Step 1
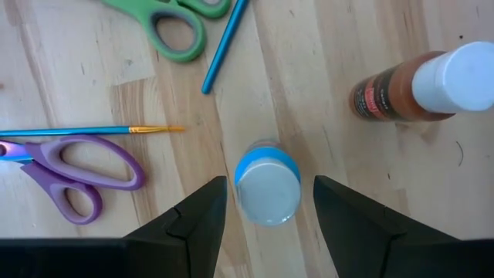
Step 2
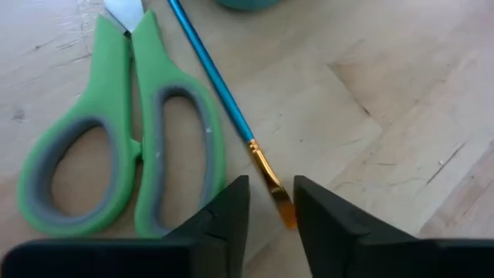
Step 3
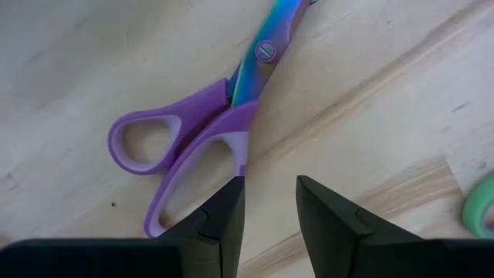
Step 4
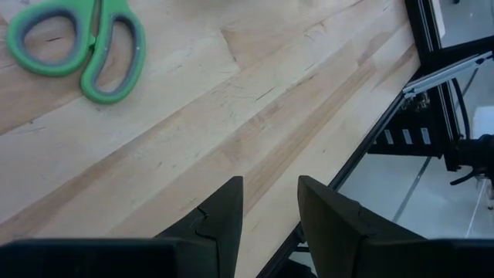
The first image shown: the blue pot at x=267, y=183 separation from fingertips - 0.3 inches
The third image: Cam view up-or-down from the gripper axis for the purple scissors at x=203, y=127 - up
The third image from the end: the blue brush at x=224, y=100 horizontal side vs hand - left
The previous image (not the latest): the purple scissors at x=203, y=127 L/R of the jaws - left
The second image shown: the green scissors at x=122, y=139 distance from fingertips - 2.4 inches
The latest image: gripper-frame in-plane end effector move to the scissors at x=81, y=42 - left 4.9 inches, then up 2.4 inches
